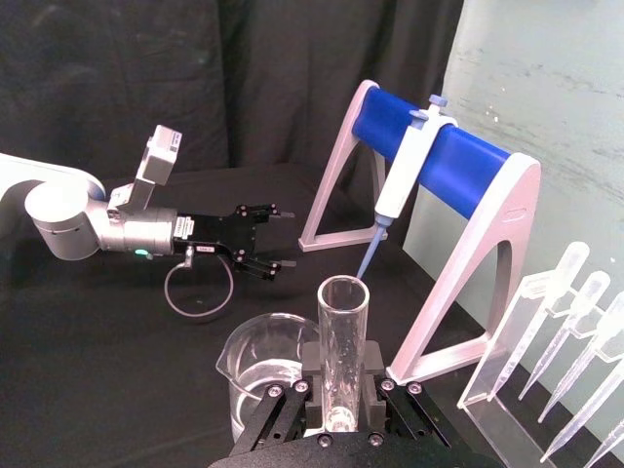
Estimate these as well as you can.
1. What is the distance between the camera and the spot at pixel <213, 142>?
0.841 metres.
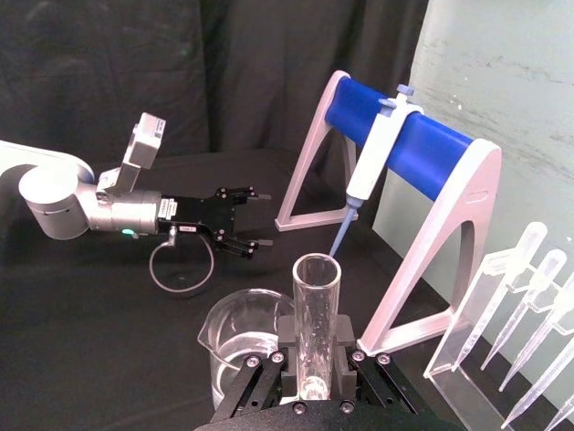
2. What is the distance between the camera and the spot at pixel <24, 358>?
0.403 metres.
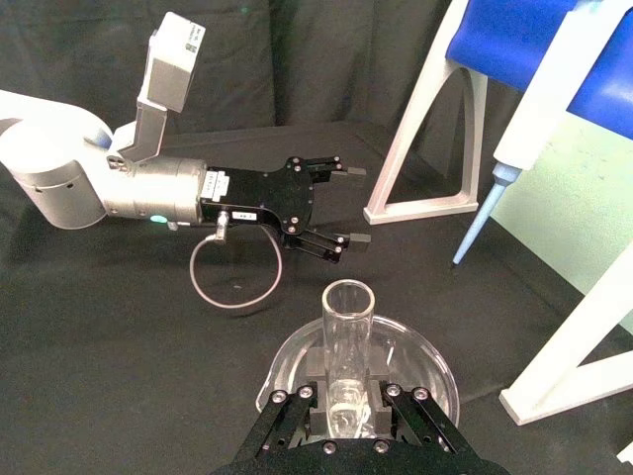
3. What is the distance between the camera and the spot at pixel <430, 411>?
0.128 metres.
